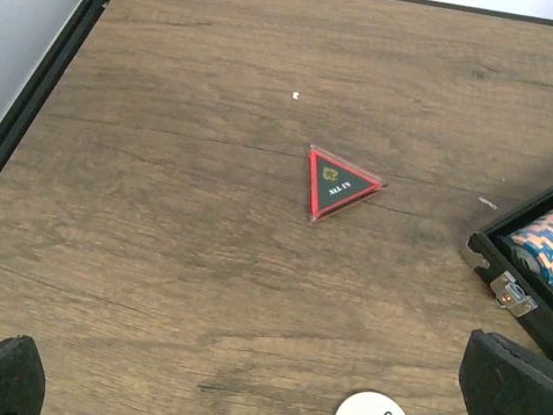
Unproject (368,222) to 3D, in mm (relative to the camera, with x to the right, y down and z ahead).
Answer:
(69, 11, 349)

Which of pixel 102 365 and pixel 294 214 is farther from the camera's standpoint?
pixel 294 214

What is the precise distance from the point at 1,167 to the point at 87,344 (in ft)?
0.613

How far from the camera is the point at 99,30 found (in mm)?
439

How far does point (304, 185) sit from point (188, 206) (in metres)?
0.092

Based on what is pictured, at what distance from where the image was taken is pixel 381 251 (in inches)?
13.28

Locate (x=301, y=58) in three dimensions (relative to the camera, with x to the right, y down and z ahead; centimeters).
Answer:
(2.4, -14.2, 43.3)

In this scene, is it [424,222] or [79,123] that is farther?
[79,123]

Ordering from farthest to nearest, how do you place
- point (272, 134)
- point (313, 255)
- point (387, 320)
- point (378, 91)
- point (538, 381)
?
point (378, 91) → point (272, 134) → point (313, 255) → point (387, 320) → point (538, 381)

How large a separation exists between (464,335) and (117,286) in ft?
0.776

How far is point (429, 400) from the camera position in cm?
28.9

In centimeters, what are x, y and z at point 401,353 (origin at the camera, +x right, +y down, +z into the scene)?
(8.1, 9.5, 30.2)

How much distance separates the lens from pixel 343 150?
0.382m

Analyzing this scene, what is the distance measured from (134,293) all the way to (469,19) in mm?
426

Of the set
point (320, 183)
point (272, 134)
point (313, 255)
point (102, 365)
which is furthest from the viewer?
point (272, 134)

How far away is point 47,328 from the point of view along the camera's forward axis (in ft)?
0.962

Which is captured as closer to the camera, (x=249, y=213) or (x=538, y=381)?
(x=538, y=381)

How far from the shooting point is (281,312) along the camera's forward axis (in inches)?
12.22

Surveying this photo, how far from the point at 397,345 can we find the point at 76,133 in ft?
0.988

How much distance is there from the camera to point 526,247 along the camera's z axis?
0.982ft

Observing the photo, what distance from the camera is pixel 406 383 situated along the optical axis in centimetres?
29.3

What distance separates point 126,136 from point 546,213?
0.324m

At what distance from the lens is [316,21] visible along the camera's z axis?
462 millimetres
